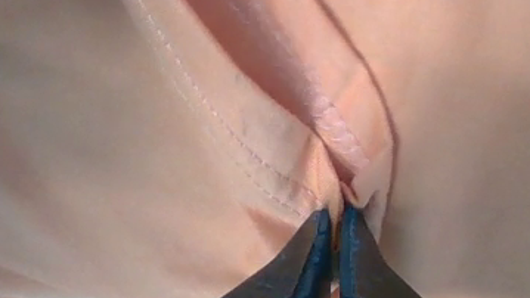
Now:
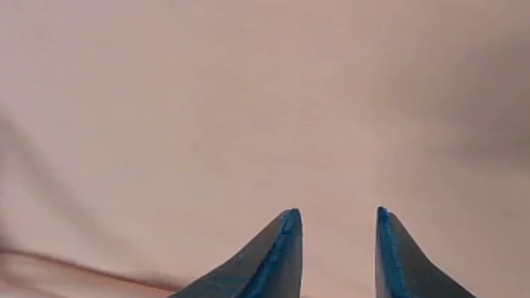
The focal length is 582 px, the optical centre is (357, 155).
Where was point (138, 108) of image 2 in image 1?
out of view
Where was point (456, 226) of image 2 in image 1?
out of view
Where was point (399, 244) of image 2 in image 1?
on the gripper
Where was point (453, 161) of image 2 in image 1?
out of view
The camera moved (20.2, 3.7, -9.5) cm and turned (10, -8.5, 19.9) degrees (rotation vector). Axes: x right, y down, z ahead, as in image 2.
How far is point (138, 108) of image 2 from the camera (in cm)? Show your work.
Match in image 1: out of view, so can't triangulate
Depth by eye ≈ 20.8 cm
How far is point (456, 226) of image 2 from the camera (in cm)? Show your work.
Match in image 1: out of view, so can't triangulate
Depth by eye ≈ 19.9 cm
